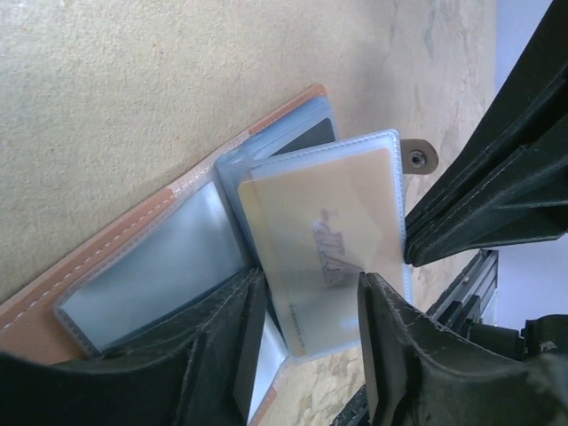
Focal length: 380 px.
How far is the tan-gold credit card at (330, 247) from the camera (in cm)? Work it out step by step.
Physical size ≈ 5.6 cm
Edge pixels: (261, 265), (404, 230)
Size in pixels = √((404 - 261)² + (265 - 230)²) = 147 px
Depth = focal length × physical size / size in pixels = 380 × 5.6 / 147 = 14.5 cm
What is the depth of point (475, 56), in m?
0.488
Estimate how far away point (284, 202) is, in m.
0.135
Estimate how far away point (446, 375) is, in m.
0.062
